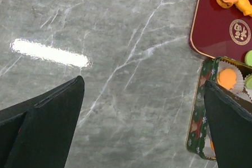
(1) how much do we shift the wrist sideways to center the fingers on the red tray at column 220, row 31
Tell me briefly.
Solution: 14.1 cm to the right, roughly.
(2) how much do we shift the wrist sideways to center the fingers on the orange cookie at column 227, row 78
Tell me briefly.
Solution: 14.4 cm to the right, roughly.
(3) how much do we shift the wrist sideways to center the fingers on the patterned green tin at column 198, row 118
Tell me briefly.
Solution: 8.3 cm to the right, roughly.
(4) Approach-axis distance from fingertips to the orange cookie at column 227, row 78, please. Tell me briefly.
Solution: Approx. 15.2 cm.
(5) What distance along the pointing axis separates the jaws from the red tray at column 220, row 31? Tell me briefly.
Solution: 24.5 cm ahead.
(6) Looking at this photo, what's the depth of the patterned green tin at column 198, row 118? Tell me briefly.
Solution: Roughly 37.1 cm from the viewpoint.
